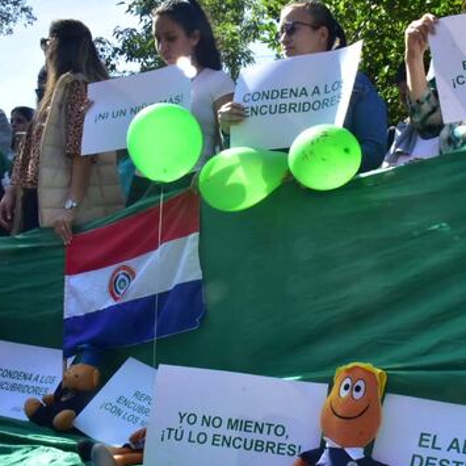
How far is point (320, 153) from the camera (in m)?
3.75
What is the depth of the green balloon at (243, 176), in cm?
393.0
